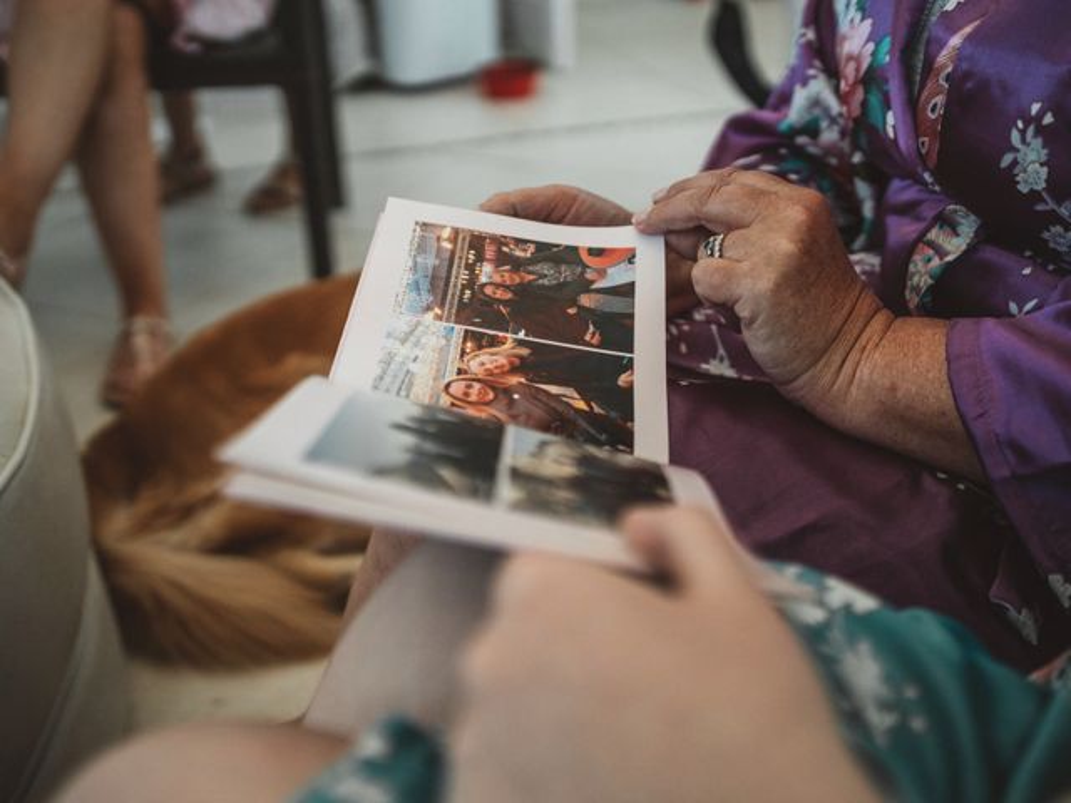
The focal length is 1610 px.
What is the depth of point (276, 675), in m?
1.677
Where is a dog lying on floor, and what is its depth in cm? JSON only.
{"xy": [186, 517], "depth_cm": 178.1}
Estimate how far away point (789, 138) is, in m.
1.483
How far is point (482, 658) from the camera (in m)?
0.843
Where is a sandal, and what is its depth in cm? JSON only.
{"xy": [136, 358], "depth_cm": 226.6}
